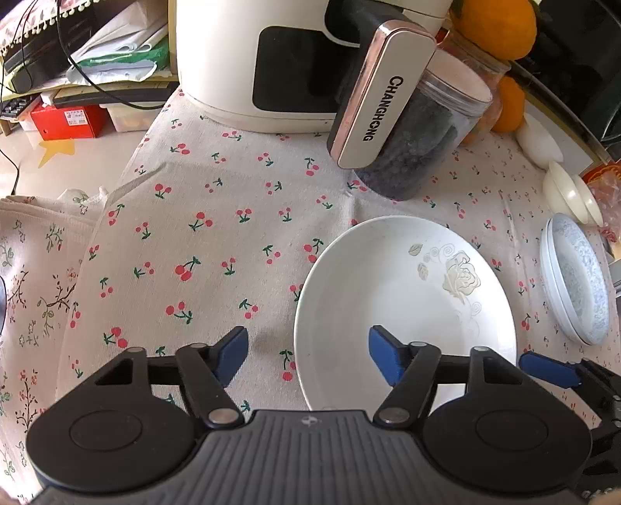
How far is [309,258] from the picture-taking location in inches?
7.53

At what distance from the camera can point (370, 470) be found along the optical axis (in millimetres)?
43

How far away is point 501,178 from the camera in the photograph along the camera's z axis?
29.7 cm

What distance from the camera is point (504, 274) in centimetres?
23.1

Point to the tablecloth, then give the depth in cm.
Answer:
(217, 233), 18.5 cm

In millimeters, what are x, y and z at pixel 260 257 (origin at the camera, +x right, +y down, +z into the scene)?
(-31, -4, 185)

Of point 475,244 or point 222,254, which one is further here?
point 475,244

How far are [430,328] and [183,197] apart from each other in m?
0.20

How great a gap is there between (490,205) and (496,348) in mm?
160

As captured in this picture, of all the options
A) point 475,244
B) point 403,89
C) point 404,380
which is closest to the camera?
point 404,380

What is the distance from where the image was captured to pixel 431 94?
0.455 feet

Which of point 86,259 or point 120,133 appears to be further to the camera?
point 120,133

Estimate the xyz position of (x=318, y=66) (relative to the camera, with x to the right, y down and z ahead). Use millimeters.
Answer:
(6, -134, 163)

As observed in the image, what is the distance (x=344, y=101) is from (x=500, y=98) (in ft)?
1.05

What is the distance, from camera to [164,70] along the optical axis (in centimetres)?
38.6

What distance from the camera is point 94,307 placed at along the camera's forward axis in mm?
145

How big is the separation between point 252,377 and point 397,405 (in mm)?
110

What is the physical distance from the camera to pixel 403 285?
19.6 centimetres
